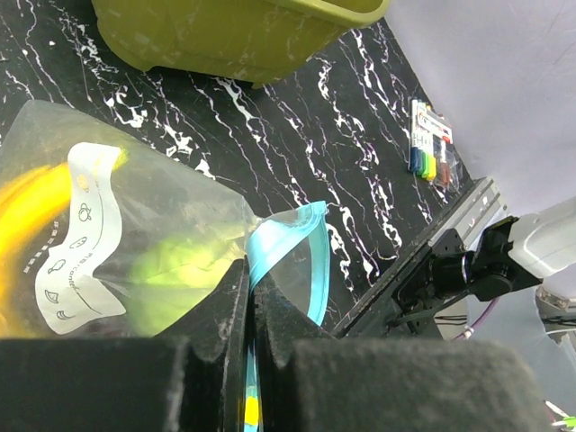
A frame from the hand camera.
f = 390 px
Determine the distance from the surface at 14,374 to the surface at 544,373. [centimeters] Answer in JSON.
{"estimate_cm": 90.9}
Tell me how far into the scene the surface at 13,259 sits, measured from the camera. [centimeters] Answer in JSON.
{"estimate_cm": 22.3}
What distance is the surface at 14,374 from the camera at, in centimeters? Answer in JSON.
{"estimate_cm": 3.1}
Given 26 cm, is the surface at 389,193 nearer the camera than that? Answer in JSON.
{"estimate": false}
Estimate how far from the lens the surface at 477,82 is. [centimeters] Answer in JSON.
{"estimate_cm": 70.5}
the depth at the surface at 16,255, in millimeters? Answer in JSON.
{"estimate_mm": 224}
